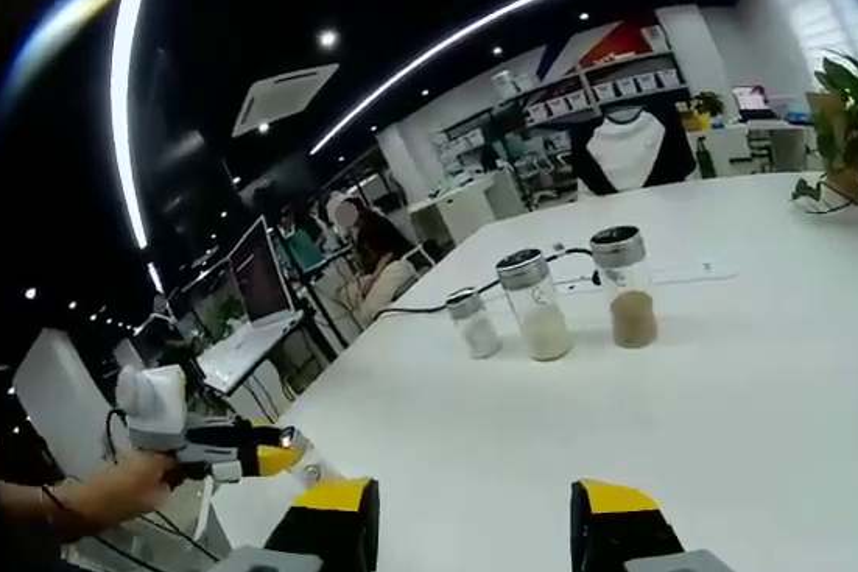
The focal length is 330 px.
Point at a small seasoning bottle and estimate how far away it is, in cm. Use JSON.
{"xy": [466, 306], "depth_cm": 40.2}
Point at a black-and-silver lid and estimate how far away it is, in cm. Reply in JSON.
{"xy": [520, 270], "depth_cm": 32.6}
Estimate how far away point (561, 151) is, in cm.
409.4
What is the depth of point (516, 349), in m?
0.427
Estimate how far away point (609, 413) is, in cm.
27.5
